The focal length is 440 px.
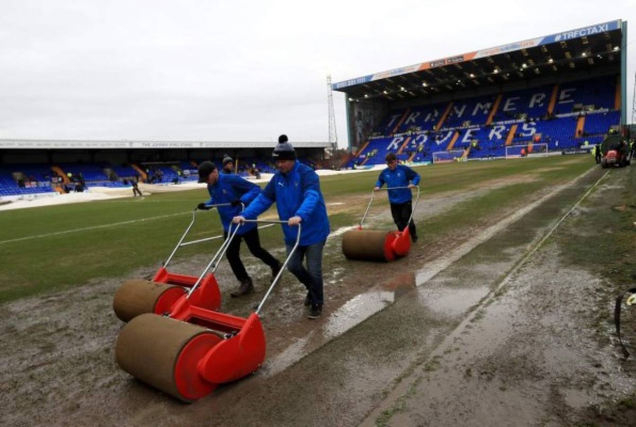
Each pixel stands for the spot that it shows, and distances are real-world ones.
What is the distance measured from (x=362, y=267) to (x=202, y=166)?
281 cm

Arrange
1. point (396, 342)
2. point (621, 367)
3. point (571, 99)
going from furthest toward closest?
point (571, 99)
point (396, 342)
point (621, 367)

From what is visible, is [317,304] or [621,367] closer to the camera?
[621,367]

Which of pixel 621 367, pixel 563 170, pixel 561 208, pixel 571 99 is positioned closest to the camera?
pixel 621 367

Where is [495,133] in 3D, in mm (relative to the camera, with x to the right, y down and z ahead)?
(21876, -9810, 54000)

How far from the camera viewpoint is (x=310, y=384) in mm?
3178

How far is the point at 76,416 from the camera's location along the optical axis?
9.93ft

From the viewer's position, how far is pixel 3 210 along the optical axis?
2623 centimetres

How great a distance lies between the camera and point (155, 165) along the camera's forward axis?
5331 cm

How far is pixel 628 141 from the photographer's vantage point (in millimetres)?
27109

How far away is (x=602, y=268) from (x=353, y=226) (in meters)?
5.77

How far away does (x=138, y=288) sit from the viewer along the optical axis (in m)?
4.55

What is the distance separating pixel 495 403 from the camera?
2.77 m

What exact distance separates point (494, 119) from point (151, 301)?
6025cm

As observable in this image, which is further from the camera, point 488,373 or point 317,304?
point 317,304

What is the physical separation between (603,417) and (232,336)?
2.41 metres

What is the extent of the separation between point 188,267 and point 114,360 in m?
3.64

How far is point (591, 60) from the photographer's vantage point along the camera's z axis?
50.8 meters

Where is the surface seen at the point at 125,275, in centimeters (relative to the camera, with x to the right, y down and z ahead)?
(-316, 102, 717)

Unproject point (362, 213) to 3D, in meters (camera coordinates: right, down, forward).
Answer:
(1.30, 0.00, 12.75)

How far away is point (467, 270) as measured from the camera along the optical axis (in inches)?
230

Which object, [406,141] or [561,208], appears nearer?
[561,208]

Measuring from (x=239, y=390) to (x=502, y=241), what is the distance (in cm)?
563
